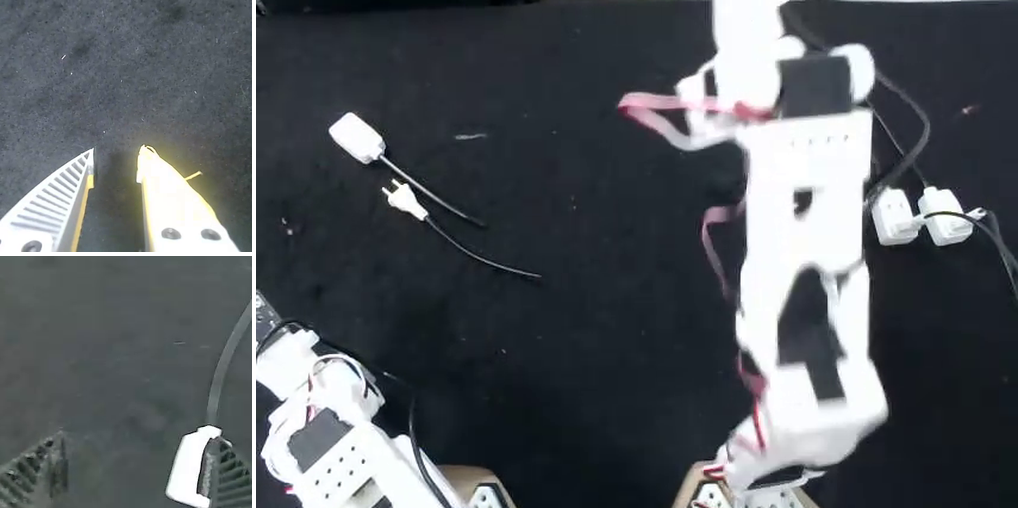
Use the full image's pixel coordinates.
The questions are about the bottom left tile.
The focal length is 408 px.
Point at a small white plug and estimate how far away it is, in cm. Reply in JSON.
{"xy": [190, 468], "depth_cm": 30.3}
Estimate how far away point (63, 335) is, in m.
0.30
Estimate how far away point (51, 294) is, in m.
0.30
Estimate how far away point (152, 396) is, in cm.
30.5
